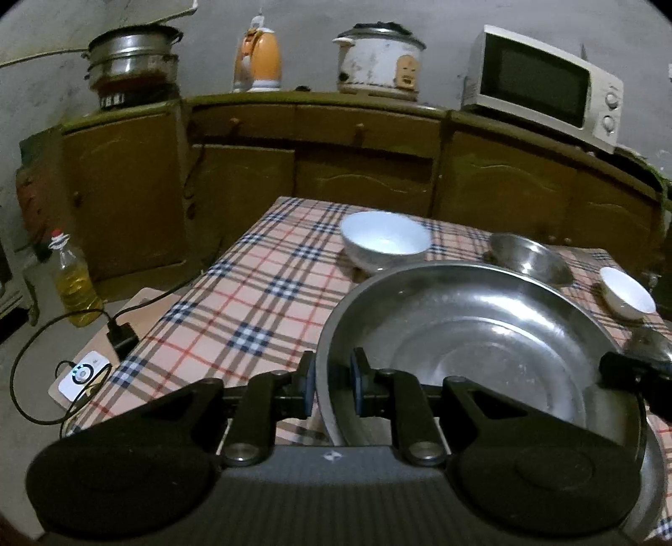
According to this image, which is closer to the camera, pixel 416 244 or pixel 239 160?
pixel 416 244

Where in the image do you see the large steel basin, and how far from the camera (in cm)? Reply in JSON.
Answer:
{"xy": [483, 336], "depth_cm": 20.1}

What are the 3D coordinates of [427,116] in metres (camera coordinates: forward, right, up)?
(0.647, 0.221, 0.407)

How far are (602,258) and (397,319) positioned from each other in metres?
0.783

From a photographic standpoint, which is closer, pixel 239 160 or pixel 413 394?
pixel 413 394

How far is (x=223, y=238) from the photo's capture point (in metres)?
0.993

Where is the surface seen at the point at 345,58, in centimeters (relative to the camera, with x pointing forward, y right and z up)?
(75.7, 3.2, 68.3)

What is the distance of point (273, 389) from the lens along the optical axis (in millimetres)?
96

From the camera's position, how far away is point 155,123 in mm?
743

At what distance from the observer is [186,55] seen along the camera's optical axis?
42.99 inches

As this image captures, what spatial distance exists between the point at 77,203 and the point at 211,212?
479 millimetres

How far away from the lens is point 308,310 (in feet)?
1.224

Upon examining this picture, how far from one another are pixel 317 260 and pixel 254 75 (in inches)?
28.03

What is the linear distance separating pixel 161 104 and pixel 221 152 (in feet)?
0.863

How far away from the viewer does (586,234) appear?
0.660 m

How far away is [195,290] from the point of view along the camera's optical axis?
36.8 centimetres

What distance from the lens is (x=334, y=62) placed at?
101.8 centimetres

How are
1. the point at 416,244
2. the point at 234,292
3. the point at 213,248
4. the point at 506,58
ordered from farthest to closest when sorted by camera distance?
1. the point at 213,248
2. the point at 506,58
3. the point at 416,244
4. the point at 234,292
